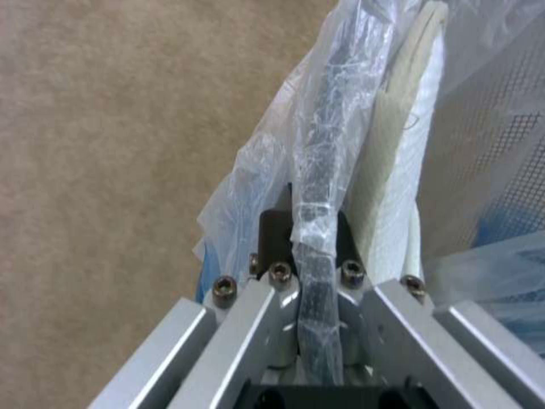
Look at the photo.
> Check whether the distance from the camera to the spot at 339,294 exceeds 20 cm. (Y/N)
N
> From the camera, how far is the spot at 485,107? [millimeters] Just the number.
187
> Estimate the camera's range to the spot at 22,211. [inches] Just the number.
13.5
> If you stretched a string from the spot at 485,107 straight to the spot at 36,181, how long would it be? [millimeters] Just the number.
482
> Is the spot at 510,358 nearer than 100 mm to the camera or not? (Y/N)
Y
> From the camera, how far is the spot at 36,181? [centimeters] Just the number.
35.6
